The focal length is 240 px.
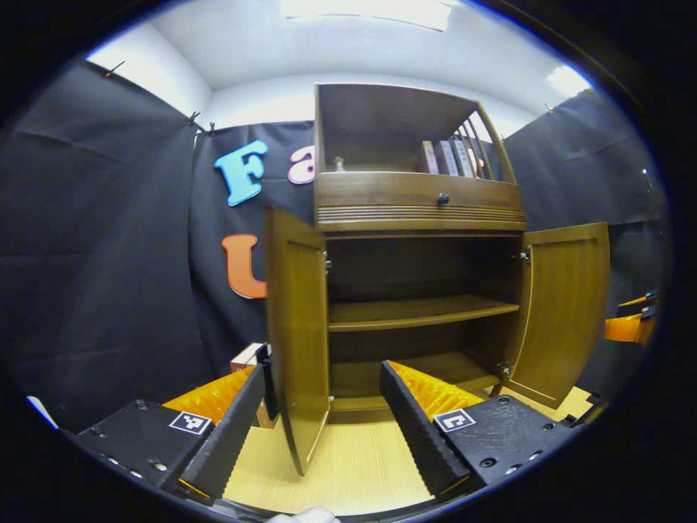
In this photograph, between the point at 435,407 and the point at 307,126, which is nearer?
the point at 435,407

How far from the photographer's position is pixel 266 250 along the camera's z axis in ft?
0.649

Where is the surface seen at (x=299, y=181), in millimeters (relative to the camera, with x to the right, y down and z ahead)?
(-202, -389, 918)

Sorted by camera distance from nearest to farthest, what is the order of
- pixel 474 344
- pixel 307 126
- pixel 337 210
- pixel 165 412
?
pixel 165 412
pixel 337 210
pixel 474 344
pixel 307 126

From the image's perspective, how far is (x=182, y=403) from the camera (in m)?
0.072

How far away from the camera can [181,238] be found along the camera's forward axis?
2.521 ft

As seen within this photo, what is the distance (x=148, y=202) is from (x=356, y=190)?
740 millimetres

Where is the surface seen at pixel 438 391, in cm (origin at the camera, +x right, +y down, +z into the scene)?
(5.0, 7.7, 9.9)

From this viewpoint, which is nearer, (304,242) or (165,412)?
(165,412)

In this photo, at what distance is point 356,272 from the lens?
83.2 centimetres

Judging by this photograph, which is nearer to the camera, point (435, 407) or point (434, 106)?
point (435, 407)

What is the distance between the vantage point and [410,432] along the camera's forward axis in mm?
81

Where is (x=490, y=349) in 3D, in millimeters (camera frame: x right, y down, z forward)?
(481, 323, 617)

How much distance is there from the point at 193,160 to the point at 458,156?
45.55 inches

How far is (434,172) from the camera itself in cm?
68.2

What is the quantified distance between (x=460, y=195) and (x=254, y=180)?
32.49 inches

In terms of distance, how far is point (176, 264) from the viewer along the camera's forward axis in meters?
0.727

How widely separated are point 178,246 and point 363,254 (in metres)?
0.736

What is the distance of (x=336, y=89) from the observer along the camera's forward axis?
1.690 feet

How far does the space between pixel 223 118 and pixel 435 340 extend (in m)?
1.618

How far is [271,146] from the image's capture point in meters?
0.914

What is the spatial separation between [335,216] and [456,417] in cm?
43.6

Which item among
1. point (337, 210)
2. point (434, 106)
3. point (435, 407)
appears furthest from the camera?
point (434, 106)
